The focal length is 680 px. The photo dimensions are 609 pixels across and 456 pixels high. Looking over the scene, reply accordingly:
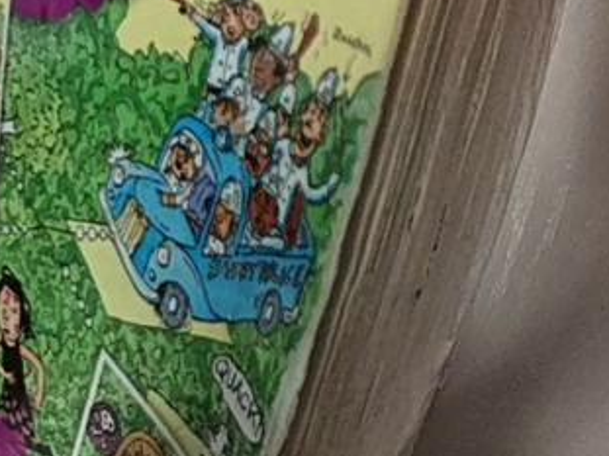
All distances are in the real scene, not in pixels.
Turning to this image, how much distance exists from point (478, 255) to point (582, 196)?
0.051 feet

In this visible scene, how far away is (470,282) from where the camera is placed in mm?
83

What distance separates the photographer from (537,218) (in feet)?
0.28

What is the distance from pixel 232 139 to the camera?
7.3 centimetres

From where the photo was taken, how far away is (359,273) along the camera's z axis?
0.07 meters

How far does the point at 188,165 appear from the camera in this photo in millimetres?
78

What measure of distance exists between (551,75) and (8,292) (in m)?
0.09

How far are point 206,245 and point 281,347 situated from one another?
0.050ft

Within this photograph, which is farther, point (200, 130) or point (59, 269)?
point (59, 269)

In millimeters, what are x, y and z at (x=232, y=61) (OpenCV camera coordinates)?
(-8, -18, 72)

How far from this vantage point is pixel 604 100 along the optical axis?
0.08 metres

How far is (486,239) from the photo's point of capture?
8.1 centimetres

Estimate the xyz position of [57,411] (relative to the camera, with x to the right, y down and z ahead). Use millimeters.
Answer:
(-40, 31, 104)

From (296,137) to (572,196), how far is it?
3.8 centimetres

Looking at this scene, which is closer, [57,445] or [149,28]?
[149,28]

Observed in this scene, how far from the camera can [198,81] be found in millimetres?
75

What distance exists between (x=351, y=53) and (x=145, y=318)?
4.5 centimetres

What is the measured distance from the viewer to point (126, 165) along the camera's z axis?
0.09 meters

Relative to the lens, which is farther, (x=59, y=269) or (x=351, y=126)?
(x=59, y=269)

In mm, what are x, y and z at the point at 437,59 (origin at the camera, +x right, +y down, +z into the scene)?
(13, -16, 61)

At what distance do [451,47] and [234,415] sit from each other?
4.7 cm
